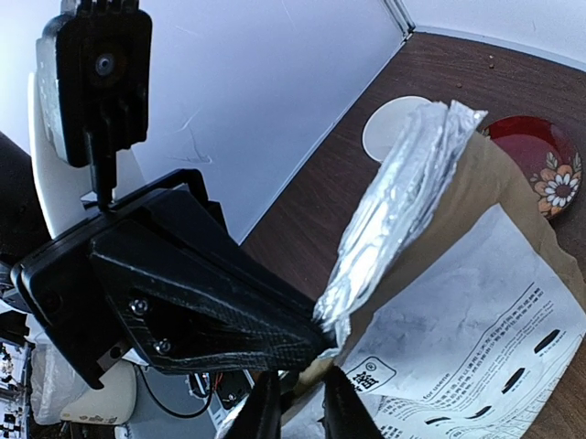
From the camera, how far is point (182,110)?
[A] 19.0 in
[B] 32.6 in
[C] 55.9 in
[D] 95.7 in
A

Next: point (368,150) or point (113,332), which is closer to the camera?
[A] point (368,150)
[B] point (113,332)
B

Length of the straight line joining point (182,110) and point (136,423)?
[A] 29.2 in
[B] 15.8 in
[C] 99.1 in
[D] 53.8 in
A

